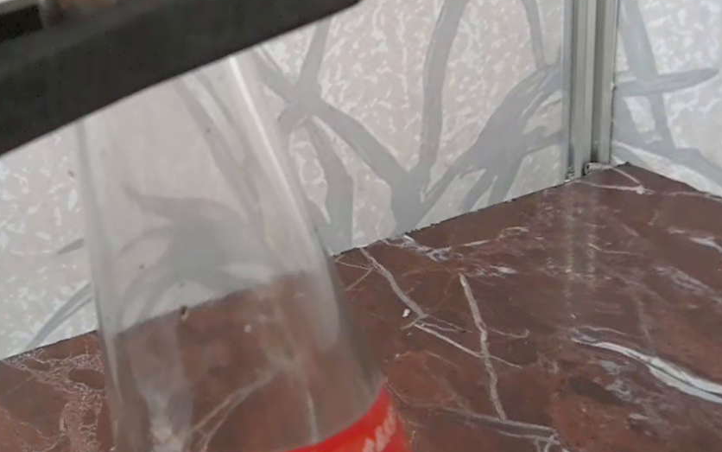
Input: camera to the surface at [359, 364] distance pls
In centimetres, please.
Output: 11.9 cm
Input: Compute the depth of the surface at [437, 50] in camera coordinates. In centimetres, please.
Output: 59.0 cm
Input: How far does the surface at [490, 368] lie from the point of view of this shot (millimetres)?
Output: 412 mm
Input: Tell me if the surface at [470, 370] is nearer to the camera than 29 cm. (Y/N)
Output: N
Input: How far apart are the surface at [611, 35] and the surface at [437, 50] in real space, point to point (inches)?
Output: 6.5 in
